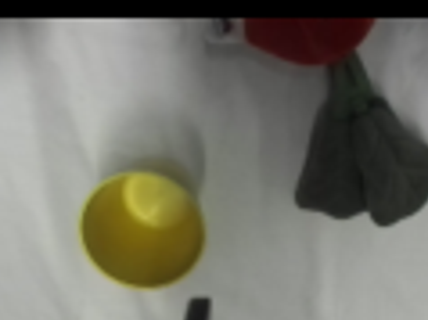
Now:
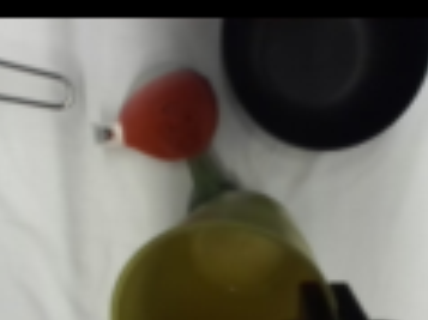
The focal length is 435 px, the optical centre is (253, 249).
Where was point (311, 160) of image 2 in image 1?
out of view
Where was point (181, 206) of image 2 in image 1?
[303, 132]
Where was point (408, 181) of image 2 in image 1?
out of view
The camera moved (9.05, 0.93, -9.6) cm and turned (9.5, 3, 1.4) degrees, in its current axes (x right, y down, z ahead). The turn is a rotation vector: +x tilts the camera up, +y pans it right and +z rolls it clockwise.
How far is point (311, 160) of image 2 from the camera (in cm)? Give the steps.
In image 1: out of view, so can't triangulate
Depth by eye ~ 43.6 cm
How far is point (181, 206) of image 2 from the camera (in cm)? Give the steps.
In image 1: (303, 132)
Lens distortion: small
Corrected for the turn = (303, 132) rotated by (-9.5, -3, -1.4) degrees = (277, 206)
Parallax in x = 277 - 181 = 96 px
Pixels from centre = 277 - 253 = 24 px
Depth = (focal length * move right - pixels from centre * move ahead) / parallax = (435 * 9.05 - 24 * (-9.6)) / 96 = (3936.75 - (-230.4)) / 96 = 4167.15 / 96 = 43.4 cm
